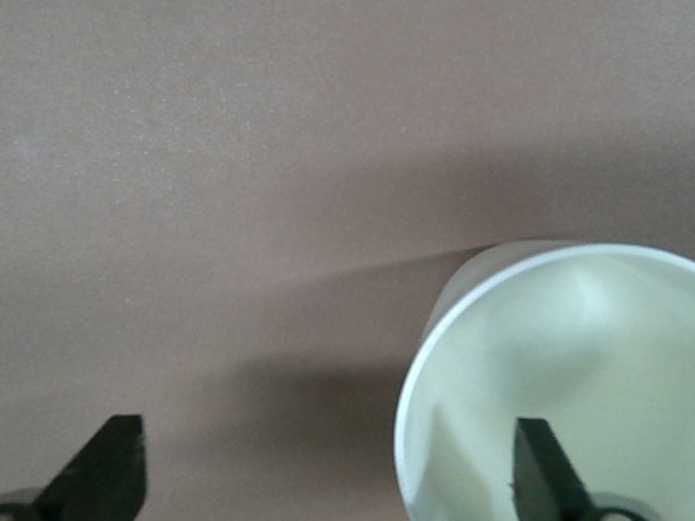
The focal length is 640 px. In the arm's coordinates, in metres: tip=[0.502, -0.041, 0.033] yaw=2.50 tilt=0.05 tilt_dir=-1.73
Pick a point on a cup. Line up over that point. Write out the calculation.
Cup: pixel (671, 391)
Going straight down, the gripper lands at: (340, 400)
Offset right in the image ≈ 0.089 m
Offset up in the image ≈ 0.014 m
Image right, in the arm's axes = (cos(yaw), sin(yaw)) = (cos(2.50), sin(2.50)) = (-0.801, 0.598)
Image up, in the arm's axes = (-sin(yaw), cos(yaw)) = (-0.598, -0.801)
Move = offset right × image right + offset up × image up = 0.089 × (-0.801, 0.598) + 0.014 × (-0.598, -0.801) = (-0.080, 0.042) m
New position = tip + move = (0.502, -0.041) + (-0.080, 0.042) = (0.422, 0.001) m
Length of the move = √((-0.080)² + 0.042²) = 0.090 m
Lined up to begin with (within 0.02 m)? 0.090 ≥ 0.02, so no
